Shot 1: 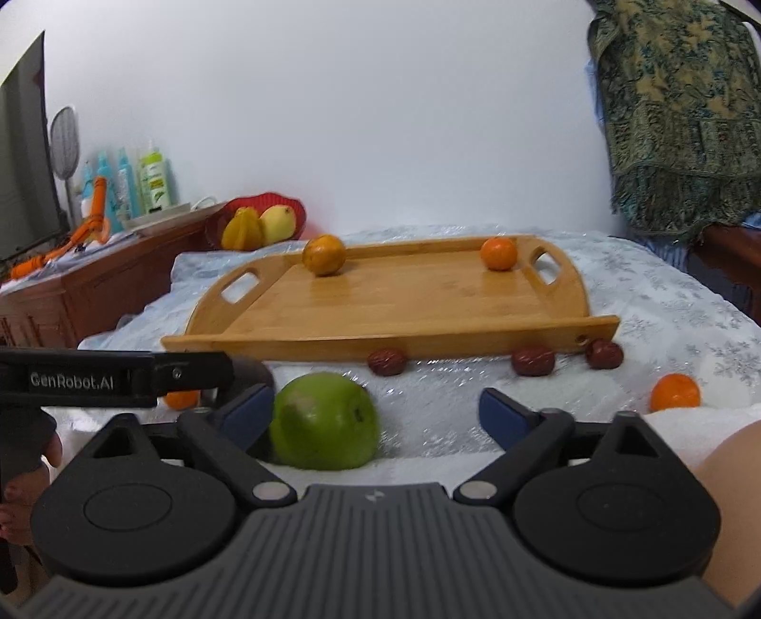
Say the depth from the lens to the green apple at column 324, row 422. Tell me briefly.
Estimated at 162 mm.
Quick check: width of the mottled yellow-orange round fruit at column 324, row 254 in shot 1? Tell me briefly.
I'd estimate 52 mm.
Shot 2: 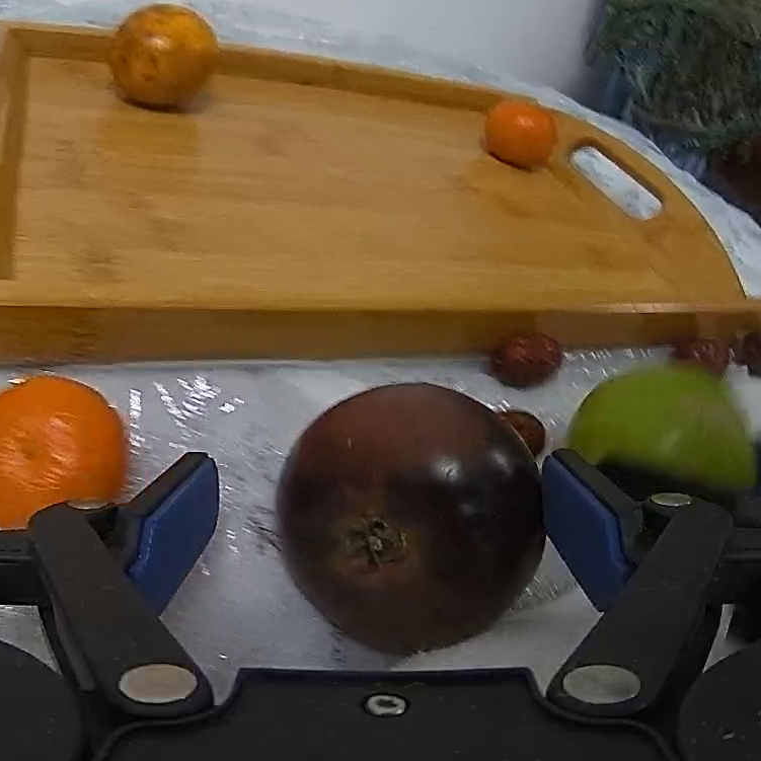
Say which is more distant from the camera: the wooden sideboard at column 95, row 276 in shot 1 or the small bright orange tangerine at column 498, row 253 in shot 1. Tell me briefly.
The wooden sideboard is more distant.
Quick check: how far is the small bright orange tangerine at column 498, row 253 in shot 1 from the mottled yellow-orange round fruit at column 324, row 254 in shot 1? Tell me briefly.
I'd say 203 mm.
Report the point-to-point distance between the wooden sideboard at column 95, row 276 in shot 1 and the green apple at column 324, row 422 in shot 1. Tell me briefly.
Around 510 mm, point to point.
